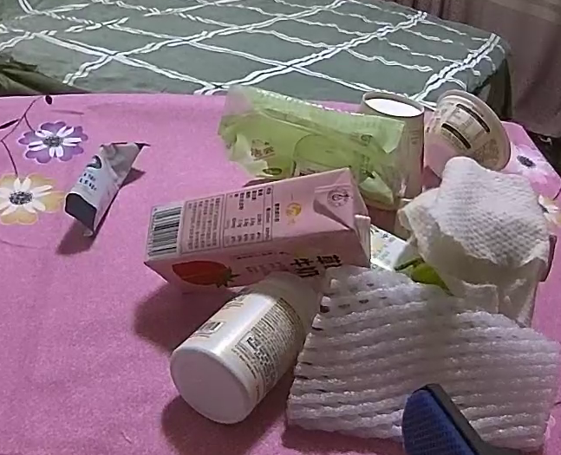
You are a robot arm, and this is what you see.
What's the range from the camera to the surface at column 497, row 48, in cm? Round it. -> Along the camera's viewing axis, the surface at column 497, row 48 is 199 centimetres out.
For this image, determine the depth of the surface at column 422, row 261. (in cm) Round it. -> The distance between the lens and the surface at column 422, row 261 is 31 centimetres.
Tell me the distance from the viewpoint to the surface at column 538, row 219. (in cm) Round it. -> In this image, the depth of the surface at column 538, row 219 is roughly 30 centimetres.
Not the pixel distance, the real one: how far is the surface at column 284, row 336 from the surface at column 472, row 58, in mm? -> The distance of the surface at column 284, row 336 from the surface at column 472, row 58 is about 1726 millimetres.
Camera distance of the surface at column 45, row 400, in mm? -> The surface at column 45, row 400 lies at roughly 247 millimetres from the camera.
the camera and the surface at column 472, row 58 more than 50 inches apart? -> Yes
